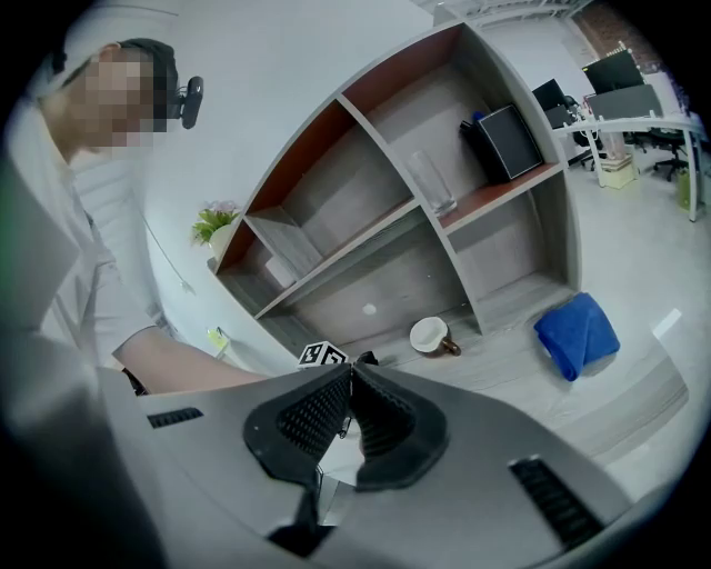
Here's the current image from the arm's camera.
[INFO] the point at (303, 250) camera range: 0.432 meters
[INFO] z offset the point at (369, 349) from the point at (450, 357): 0.218 meters
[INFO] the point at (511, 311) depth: 0.309 meters
